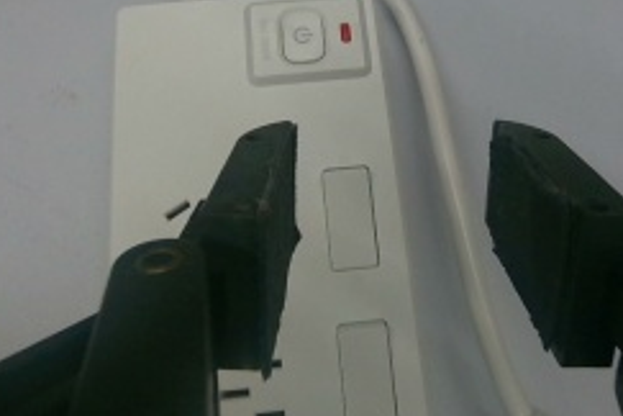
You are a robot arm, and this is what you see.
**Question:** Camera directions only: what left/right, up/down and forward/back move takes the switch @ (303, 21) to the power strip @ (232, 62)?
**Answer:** Left: 22 mm, down: 13 mm, back: 2 mm

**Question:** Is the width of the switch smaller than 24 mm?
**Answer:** Yep

